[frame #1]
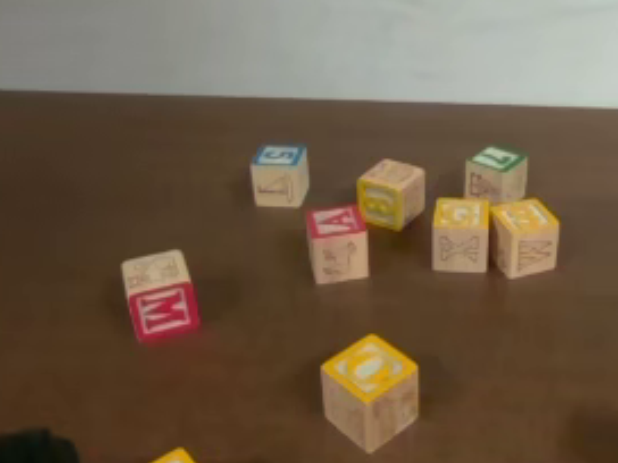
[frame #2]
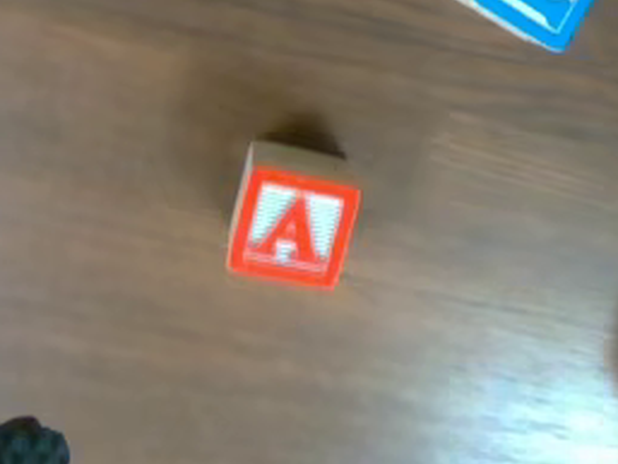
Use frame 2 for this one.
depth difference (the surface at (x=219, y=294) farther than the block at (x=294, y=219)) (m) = 0.039
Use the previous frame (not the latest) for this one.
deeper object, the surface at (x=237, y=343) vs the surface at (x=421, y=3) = surface at (x=421, y=3)
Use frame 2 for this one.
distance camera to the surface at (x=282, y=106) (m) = 0.233
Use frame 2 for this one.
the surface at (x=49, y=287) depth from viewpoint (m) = 0.249
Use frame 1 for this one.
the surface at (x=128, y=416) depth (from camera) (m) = 0.345
